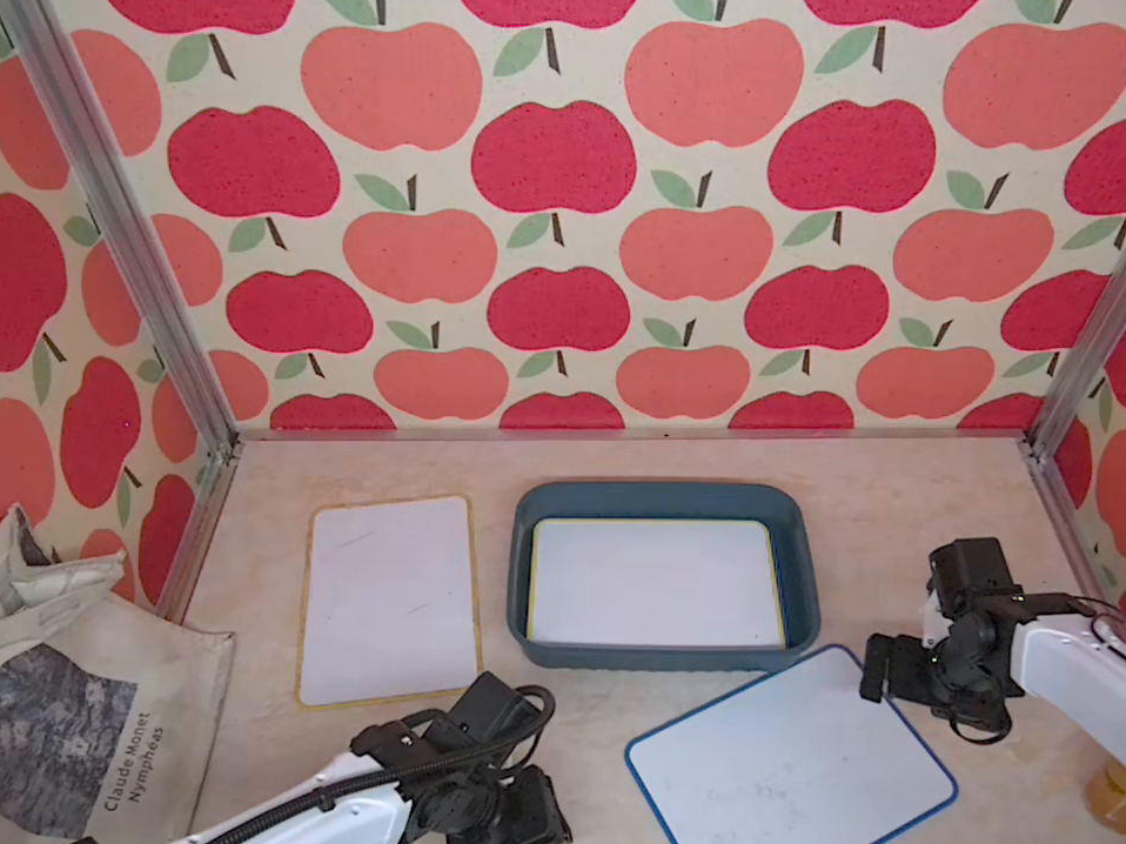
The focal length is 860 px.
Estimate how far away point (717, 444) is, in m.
1.229
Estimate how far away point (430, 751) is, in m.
0.641
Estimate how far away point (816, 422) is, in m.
1.274
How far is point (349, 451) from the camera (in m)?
1.217
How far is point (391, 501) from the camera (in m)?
1.165
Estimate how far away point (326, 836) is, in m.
0.533
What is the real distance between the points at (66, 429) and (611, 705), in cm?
66.0
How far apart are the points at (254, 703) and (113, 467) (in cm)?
33.5
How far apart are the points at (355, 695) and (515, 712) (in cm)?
33.4
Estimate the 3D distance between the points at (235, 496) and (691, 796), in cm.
71.9
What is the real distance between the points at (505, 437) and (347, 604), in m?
0.351
